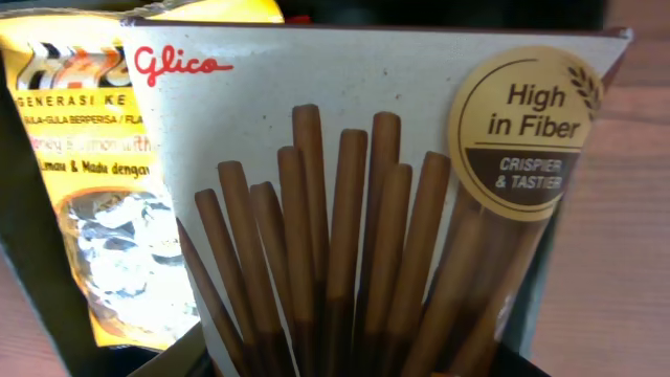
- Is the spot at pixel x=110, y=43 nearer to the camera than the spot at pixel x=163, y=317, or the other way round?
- the spot at pixel x=110, y=43
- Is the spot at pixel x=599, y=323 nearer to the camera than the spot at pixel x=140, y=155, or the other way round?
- the spot at pixel x=140, y=155
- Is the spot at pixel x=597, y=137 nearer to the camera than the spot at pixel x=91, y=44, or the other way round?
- the spot at pixel x=91, y=44
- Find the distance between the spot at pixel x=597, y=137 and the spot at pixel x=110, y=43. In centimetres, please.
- approx. 20.2 centimetres
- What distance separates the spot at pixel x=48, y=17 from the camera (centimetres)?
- approx. 11.5 centimetres
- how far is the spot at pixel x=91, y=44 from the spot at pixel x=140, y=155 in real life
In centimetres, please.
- approx. 4.1 centimetres
